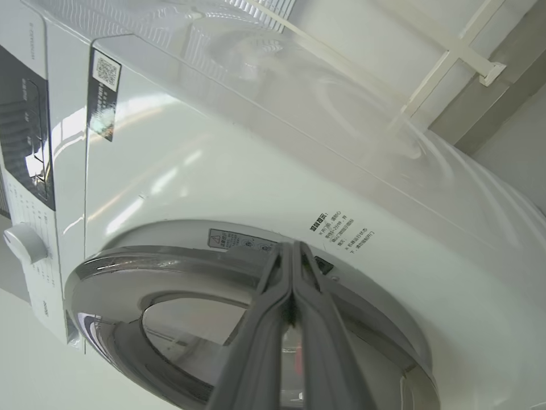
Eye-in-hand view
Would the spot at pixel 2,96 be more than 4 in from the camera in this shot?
Yes
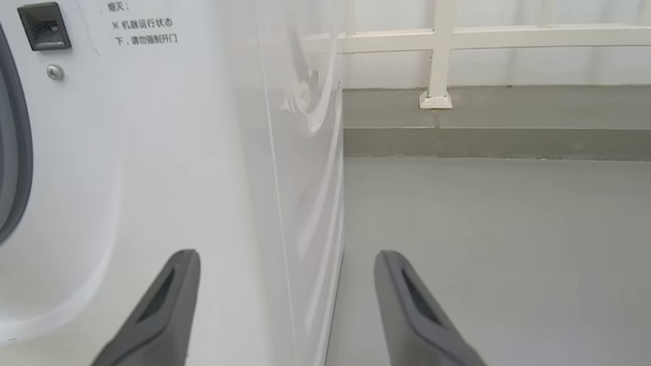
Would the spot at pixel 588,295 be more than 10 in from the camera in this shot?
Yes
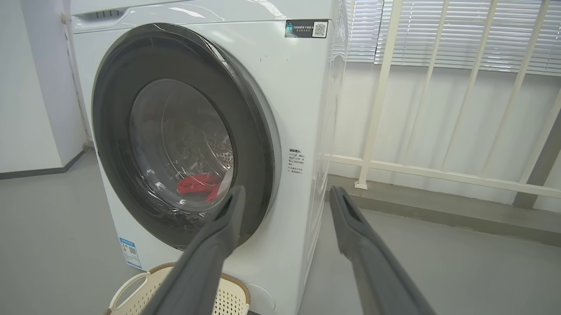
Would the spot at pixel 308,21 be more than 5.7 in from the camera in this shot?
Yes
